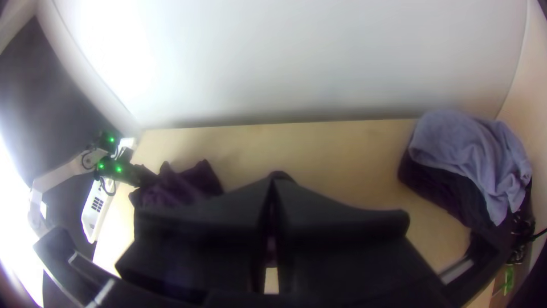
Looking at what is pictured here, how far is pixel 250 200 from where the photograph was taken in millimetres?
63

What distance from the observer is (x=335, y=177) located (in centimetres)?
38.0

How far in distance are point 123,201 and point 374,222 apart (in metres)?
0.803

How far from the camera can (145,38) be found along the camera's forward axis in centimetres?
51.7

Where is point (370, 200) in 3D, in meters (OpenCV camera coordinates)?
(0.183, 0.133, 0.324)

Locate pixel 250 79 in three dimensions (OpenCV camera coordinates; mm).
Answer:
(-68, -152, 567)

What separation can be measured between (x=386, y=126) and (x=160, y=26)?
698mm

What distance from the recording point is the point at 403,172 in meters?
0.315

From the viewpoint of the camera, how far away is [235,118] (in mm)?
739

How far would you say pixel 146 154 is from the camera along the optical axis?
65.4 cm

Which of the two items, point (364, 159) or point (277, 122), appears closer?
point (364, 159)

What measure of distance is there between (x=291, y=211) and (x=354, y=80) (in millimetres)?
496

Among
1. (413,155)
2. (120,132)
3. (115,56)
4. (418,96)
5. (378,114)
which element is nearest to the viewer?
(413,155)

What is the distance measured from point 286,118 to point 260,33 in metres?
0.308

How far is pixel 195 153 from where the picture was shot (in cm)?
56.0

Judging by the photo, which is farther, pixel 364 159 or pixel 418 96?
pixel 418 96

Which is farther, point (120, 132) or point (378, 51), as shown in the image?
point (120, 132)

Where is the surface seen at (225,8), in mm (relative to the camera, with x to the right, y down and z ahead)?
(-119, -299, 401)

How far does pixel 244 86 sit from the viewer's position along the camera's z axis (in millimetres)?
596

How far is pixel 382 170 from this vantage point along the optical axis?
1.157ft

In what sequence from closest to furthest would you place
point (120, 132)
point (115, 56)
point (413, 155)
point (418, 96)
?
point (413, 155) → point (418, 96) → point (115, 56) → point (120, 132)

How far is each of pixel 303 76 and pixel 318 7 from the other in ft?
0.657

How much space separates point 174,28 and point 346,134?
560 mm
